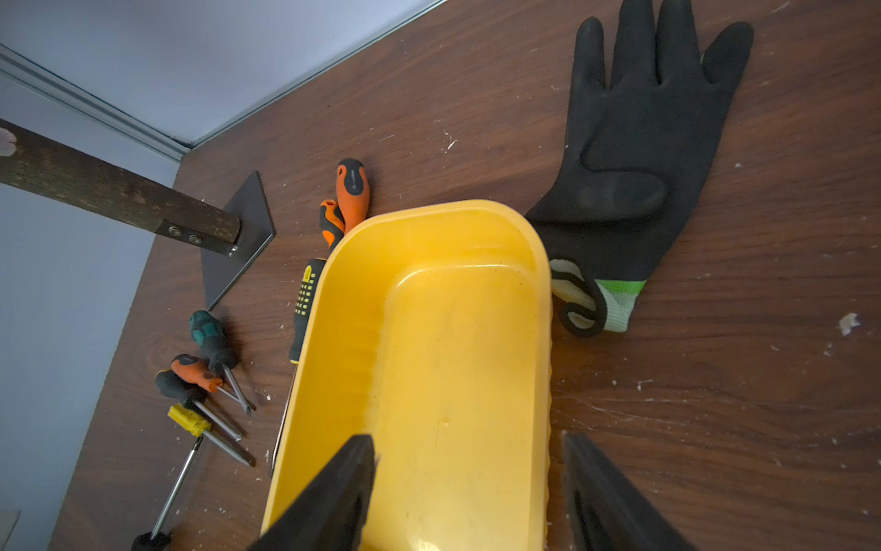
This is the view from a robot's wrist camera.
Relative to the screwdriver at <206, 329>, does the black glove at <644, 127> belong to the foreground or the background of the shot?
The foreground
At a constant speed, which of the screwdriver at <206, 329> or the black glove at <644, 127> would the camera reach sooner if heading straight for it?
The black glove
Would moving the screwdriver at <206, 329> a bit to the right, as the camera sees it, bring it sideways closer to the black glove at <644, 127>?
Yes
